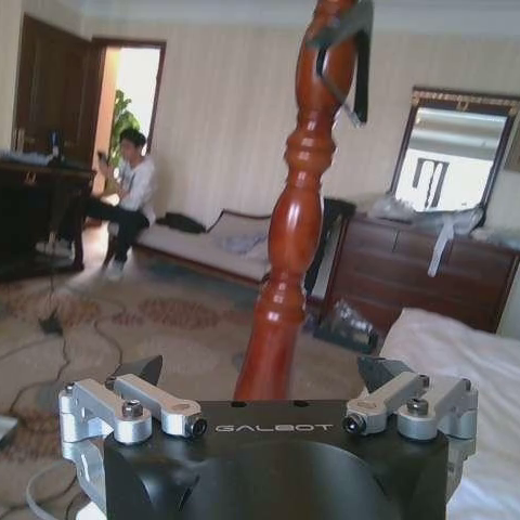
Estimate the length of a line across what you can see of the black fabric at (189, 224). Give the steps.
True size ~ 42.1 cm
Edges: (163, 217), (206, 229)
Apparent size = sqrt((206 - 163)**2 + (229 - 217)**2) = 45 px
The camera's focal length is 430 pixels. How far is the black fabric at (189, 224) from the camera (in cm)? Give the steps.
Distance from the camera = focal length * true size / apparent size = 430 * 42.1 / 45 = 402.3 cm
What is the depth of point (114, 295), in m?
3.025
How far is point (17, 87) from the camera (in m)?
3.936
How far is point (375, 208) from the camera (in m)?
3.084
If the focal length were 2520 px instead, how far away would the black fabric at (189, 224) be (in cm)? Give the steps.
Distance from the camera = focal length * true size / apparent size = 2520 * 42.1 / 45 = 2357.6 cm
